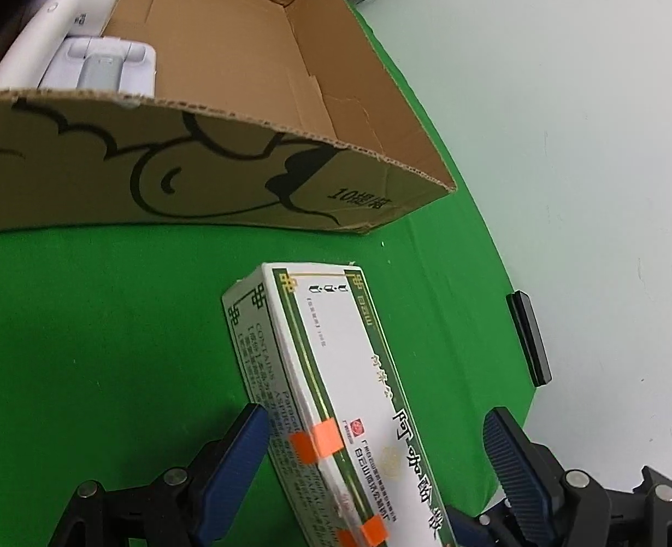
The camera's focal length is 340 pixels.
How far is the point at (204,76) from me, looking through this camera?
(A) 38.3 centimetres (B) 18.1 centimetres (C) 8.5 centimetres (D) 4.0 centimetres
B
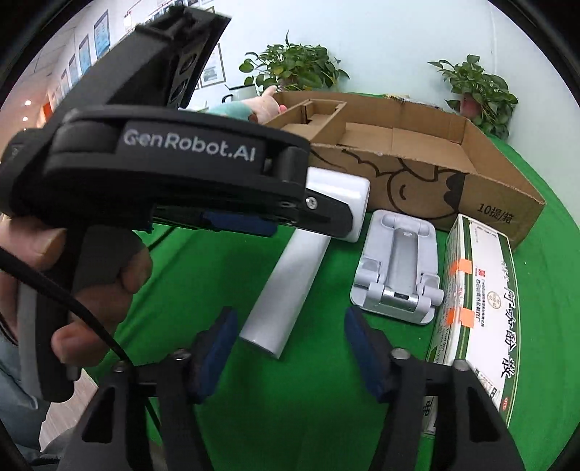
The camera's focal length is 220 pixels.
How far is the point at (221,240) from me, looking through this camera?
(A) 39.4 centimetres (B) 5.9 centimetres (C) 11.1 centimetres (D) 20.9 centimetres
D
